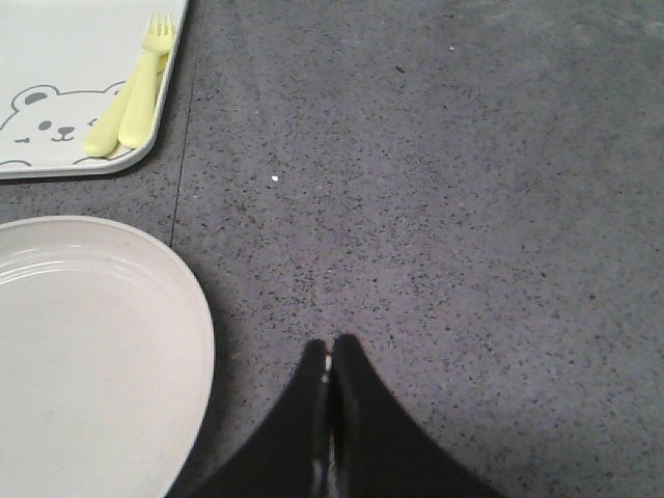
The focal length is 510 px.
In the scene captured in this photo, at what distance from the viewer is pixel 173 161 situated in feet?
1.185

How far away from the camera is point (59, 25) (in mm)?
472

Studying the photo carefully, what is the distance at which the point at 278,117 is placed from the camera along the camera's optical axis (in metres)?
0.389

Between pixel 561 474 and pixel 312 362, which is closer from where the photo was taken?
pixel 312 362

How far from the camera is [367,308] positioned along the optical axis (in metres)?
0.283

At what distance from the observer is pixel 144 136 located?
1.179 ft

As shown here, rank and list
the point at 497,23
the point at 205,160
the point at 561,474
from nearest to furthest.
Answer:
the point at 561,474
the point at 205,160
the point at 497,23

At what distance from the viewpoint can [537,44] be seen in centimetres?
44.4

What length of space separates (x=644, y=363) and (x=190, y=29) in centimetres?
43.7

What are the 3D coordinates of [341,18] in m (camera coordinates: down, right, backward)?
(-0.204, 0.012, -0.480)

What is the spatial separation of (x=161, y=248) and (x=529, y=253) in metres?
0.211

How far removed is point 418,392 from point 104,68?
0.361 metres

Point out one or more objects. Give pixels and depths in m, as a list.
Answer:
- plate (83, 352): 0.270 m

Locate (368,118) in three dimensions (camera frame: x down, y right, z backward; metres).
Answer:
(-0.089, 0.030, -0.386)

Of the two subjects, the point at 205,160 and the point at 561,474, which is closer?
the point at 561,474

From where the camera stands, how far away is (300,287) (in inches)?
11.51

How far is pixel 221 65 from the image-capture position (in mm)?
434

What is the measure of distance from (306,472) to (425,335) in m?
0.214
